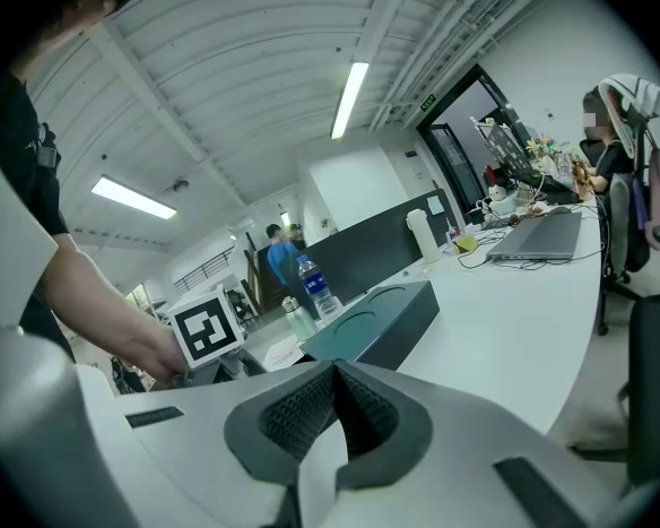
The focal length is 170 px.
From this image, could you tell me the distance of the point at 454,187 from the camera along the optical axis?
292.1cm

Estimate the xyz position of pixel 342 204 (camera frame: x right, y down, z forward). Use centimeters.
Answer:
(20.0, -94.0, 260.2)

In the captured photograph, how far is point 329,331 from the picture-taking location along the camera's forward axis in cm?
30.3

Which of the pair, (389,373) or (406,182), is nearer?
(389,373)

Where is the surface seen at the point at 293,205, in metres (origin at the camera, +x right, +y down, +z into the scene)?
(-0.868, -1.391, 3.907)

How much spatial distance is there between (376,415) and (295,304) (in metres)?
0.460

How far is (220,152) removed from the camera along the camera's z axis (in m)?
1.727

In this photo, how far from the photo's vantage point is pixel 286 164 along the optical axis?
2841 mm

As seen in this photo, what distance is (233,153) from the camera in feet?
6.424

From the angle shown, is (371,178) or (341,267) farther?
(371,178)

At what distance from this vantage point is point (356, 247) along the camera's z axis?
23.93 inches

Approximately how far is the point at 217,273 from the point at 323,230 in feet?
10.402

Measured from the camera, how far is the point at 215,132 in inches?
58.53

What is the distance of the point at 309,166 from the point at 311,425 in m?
2.973

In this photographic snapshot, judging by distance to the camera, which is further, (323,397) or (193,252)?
(193,252)

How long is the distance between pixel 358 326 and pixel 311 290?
23.5 centimetres

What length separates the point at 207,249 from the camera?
157.18 inches

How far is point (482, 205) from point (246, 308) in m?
5.005

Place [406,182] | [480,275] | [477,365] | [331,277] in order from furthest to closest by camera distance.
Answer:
[406,182], [331,277], [480,275], [477,365]

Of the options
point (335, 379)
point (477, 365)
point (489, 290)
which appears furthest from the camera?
point (489, 290)

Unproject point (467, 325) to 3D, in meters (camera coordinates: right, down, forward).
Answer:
(0.220, 0.096, 0.218)

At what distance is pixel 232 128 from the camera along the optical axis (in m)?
1.567

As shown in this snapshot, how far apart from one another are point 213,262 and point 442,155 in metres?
5.982
